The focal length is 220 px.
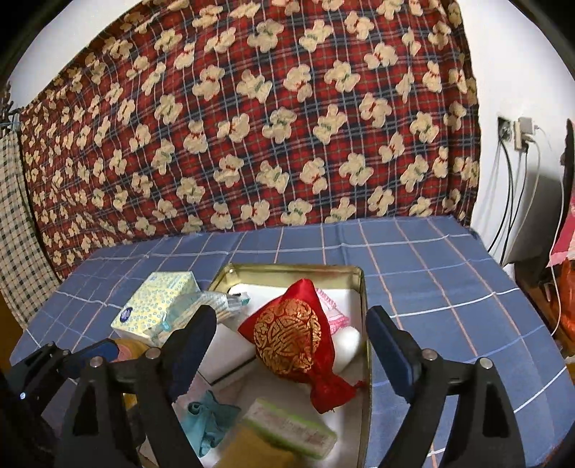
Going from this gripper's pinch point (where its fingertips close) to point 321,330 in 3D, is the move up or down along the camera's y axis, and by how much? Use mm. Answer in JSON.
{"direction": "down", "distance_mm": 32}

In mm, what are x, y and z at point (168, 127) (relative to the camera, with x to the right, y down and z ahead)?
(-270, -267, 382)

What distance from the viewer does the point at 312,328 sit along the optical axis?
0.171 meters

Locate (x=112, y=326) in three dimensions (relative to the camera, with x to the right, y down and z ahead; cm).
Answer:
(-24.8, 10.9, 21.9)

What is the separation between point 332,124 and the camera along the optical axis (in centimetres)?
40.0

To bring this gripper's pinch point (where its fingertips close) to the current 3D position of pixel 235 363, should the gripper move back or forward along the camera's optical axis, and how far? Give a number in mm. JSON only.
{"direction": "forward", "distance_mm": 34}

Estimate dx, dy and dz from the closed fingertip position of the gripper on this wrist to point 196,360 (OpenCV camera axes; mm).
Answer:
(-42, 12, -49)

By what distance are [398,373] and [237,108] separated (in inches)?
18.83

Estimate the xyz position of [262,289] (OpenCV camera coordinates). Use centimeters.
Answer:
(-4.0, 6.1, 32.1)

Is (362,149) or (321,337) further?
(362,149)

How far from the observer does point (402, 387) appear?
6.3 cm

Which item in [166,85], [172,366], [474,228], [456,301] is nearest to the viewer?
[172,366]

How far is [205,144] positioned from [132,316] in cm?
36.6

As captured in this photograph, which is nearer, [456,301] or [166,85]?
[456,301]

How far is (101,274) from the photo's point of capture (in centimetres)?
43.7

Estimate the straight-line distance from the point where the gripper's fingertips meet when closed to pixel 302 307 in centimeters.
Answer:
5.5

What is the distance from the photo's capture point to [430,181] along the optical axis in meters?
0.437

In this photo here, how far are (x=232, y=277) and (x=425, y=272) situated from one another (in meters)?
0.309

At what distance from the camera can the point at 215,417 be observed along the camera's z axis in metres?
0.134

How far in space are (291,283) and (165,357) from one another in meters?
0.252

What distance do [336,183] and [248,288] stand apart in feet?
0.985

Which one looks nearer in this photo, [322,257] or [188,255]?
[322,257]

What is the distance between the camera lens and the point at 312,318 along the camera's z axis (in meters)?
0.175

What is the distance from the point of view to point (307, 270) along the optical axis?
0.976 feet

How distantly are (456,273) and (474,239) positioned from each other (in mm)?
155

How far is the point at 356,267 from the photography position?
0.273 m

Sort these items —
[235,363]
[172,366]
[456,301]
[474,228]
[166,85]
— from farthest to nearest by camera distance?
1. [474,228]
2. [166,85]
3. [456,301]
4. [235,363]
5. [172,366]
